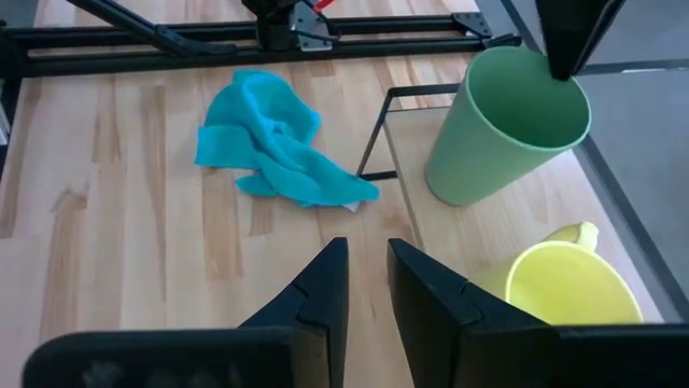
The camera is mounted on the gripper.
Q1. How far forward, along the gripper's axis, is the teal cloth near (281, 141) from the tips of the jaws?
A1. 35.3 centimetres in the pointing direction.

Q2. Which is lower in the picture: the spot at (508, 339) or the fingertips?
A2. The spot at (508, 339) is lower in the picture.

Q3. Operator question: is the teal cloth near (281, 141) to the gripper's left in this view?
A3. yes

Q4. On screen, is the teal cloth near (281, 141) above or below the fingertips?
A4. In the image, the teal cloth near (281, 141) is above the fingertips.

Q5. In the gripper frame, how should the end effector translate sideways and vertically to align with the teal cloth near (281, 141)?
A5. Go 9.1 centimetres left and 4.1 centimetres down.

